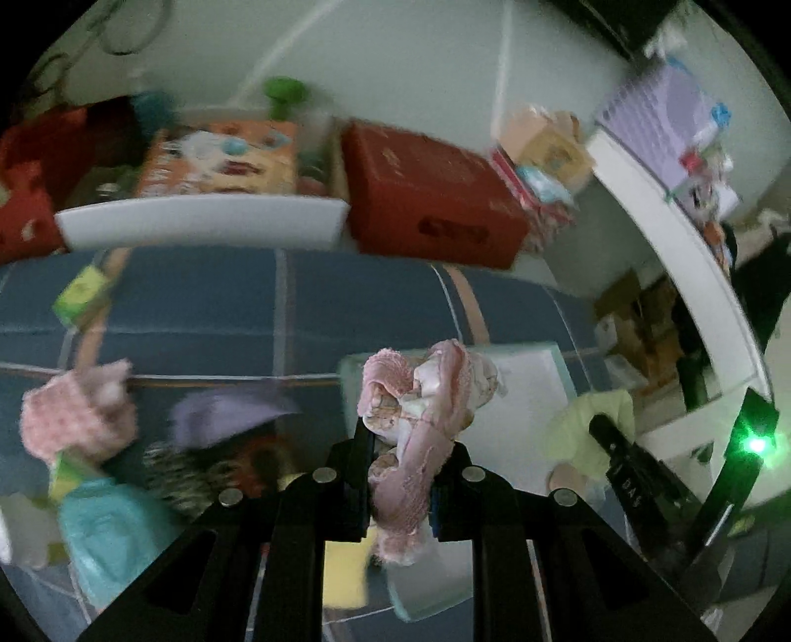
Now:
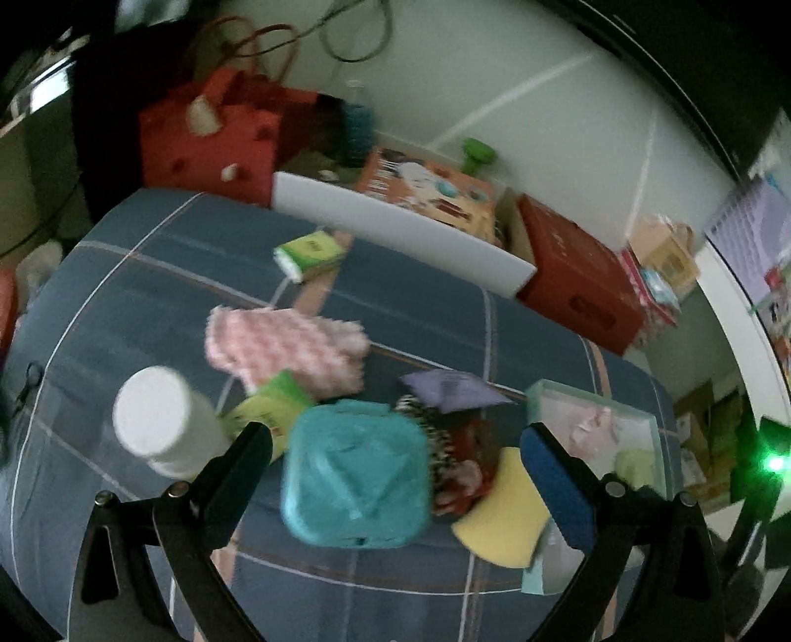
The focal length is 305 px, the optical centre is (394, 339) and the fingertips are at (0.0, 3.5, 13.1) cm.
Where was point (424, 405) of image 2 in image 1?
[172, 451]
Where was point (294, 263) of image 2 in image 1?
[65, 316]
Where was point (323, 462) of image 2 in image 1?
[80, 549]
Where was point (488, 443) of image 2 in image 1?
[280, 464]
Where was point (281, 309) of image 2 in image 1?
[62, 375]
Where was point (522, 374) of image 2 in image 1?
[334, 349]
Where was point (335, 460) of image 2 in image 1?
[85, 546]
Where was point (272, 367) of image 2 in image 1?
[58, 446]
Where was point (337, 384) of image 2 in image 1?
[107, 446]
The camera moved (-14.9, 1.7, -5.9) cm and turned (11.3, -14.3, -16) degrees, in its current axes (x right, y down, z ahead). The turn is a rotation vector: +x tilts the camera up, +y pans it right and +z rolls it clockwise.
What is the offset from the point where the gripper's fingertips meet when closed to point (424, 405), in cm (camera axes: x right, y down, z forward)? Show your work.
Match in image 1: (172, 451)
Lens distortion: too large to triangulate
Depth by eye ≈ 23.1 cm
Right of the camera = (x − centre x) × depth ÷ focal length = (424 − 394) × 23.1 ÷ 305 = 2.3 cm
Down from the camera = (y − centre y) × depth ÷ focal length = (405 − 339) × 23.1 ÷ 305 = 5.0 cm
Offset = (right, down, depth) − fingertips = (2.3, 5.0, 23.1) − (0.0, 3.5, 13.1) = (2.3, 1.5, 10.0) cm
Would the fingertips close on that exact spot? no
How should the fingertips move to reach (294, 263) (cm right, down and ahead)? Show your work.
Match in image 1: (65, 316)
Lens distortion: too large to triangulate
Depth by eye ≈ 29.5 cm
Right of the camera ≈ -10.2 cm
Down from the camera ≈ -7.8 cm
Offset = (right, down, depth) − fingertips = (-10.2, -7.8, 29.5) − (0.0, 3.5, 13.1) = (-10.2, -11.3, 16.4) cm
Would the fingertips close on that exact spot? no
